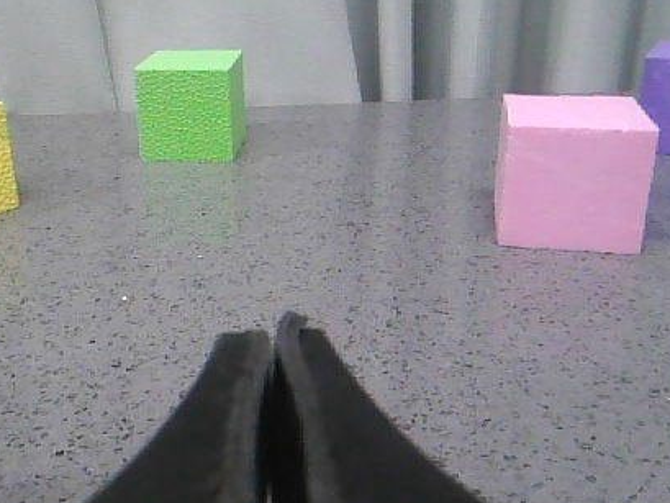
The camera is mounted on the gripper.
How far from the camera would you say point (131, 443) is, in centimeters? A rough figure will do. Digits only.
25

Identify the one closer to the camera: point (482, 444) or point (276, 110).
point (482, 444)

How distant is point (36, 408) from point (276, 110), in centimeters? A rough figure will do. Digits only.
39

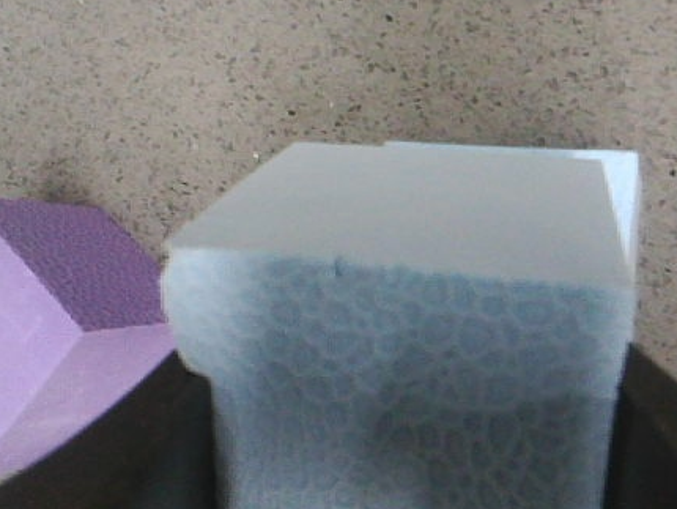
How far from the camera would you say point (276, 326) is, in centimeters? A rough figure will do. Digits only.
9

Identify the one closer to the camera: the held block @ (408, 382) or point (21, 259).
held block @ (408, 382)

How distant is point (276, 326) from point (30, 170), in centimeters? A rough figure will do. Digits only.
24

